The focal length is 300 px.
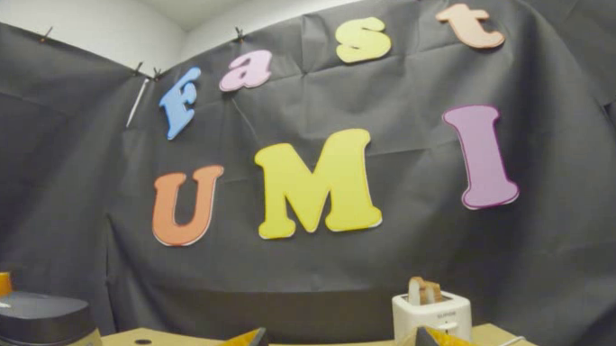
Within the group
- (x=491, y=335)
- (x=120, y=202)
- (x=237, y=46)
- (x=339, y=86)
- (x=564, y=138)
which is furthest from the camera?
(x=237, y=46)

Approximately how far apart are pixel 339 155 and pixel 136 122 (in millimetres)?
1085

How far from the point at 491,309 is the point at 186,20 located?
117.19 inches

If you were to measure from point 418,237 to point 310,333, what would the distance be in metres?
0.413

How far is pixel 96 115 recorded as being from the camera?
3.690ft

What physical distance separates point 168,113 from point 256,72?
466mm

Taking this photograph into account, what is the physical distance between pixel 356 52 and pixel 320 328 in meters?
1.001

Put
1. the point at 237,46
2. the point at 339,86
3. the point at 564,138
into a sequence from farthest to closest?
the point at 237,46 → the point at 339,86 → the point at 564,138

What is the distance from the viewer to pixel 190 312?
2.718 ft

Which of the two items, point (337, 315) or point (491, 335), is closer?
point (491, 335)

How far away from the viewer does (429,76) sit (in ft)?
2.648

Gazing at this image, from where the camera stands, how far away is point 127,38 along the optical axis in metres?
1.672

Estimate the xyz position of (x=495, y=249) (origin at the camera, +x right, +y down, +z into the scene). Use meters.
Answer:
(0.454, 0.191, 0.591)

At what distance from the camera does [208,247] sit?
885 millimetres

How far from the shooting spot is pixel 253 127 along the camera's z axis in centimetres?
101.0

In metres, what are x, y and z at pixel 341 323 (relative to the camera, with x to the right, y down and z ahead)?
(0.082, 0.436, 0.668)

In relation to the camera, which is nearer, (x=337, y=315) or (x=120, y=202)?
(x=337, y=315)

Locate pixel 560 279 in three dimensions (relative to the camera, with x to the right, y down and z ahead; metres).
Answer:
(0.625, 0.265, 0.487)

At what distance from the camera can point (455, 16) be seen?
85.0 cm

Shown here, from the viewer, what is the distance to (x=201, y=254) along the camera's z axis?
88.5cm

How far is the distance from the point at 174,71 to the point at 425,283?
62.16 inches

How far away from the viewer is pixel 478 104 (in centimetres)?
70.8

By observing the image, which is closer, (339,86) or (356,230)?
(356,230)
